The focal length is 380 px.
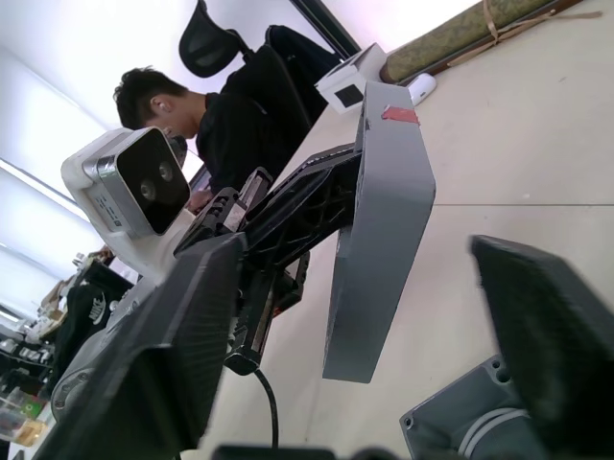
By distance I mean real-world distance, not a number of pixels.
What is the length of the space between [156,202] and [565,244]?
251 mm

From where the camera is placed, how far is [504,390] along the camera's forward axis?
0.197 meters

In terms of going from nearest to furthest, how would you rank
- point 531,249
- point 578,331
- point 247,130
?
point 578,331 → point 531,249 → point 247,130

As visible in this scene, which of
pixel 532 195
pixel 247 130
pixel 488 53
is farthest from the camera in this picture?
pixel 247 130

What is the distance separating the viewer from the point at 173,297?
0.072 meters

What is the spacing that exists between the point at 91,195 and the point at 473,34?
54.2 centimetres

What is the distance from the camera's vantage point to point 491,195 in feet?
1.034

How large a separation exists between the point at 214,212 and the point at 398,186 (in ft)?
0.362

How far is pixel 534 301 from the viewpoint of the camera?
74 millimetres

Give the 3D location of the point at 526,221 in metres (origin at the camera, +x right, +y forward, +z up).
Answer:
(0.163, 0.275, 0.004)

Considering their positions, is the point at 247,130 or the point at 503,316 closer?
the point at 503,316

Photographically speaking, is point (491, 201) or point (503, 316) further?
point (491, 201)

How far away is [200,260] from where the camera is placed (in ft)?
0.269

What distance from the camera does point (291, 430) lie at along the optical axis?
1.045ft

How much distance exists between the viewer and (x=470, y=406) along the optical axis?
0.204 metres

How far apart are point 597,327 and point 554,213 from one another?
0.239 m

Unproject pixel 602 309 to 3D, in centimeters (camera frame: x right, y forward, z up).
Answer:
(5.3, 6.5, -1.4)

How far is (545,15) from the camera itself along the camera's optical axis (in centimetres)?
42.2

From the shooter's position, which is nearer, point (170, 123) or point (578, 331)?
point (578, 331)

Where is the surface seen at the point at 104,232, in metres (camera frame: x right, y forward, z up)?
(-0.089, 0.163, -0.002)

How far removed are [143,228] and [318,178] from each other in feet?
0.267

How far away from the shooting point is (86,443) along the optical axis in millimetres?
54

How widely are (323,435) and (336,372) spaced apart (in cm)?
20.6
